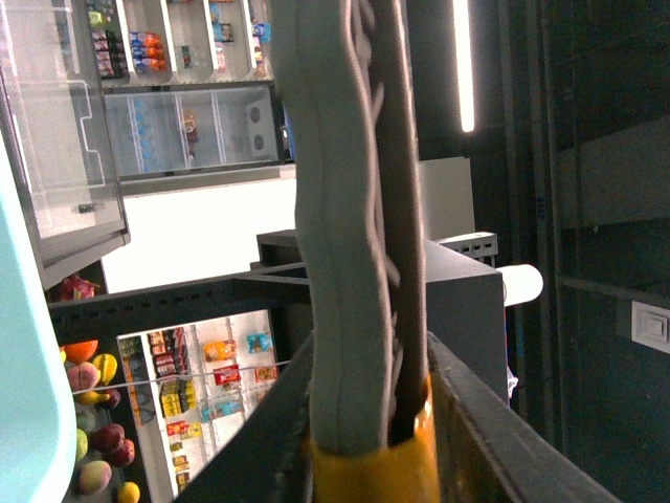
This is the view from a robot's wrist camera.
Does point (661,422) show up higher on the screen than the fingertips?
No.
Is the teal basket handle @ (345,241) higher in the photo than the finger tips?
Yes.
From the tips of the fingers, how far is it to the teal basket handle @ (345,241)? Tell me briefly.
About 4.5 centimeters straight-line.
